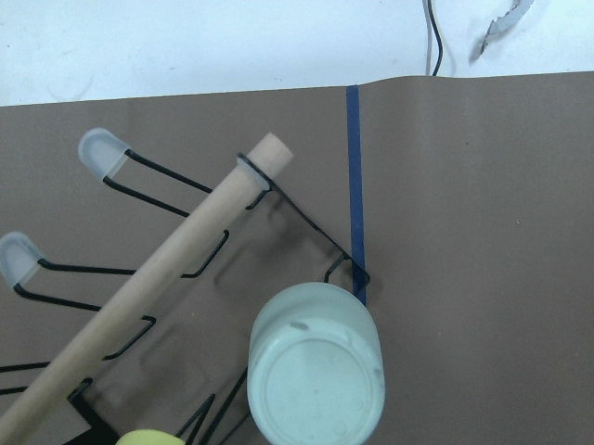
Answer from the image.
How far from the camera would you say the point at <86, 31> is in cm? Digits only. -> 49.9
Check whether the point at <383, 356> lies at a greater depth than the point at <29, 136>. Write 1 for yes and 0 for no. -> 0
How far from the camera would you say the point at <263, 177> is in cm? Digits only. -> 16.5
What's the distance to the point at <296, 426> from the camera position in cm? Digits only. -> 18.6
How far does the point at <484, 143> lie from the point of view of this shot in cm? Digits only. -> 33.5
If you stretched a string from the point at <29, 136> straight to the point at <86, 31>, how long would it be in cm? Digits only. -> 18.8
Find the distance between the point at <372, 353> and the camera. In cm, please. Digits only. -> 18.4
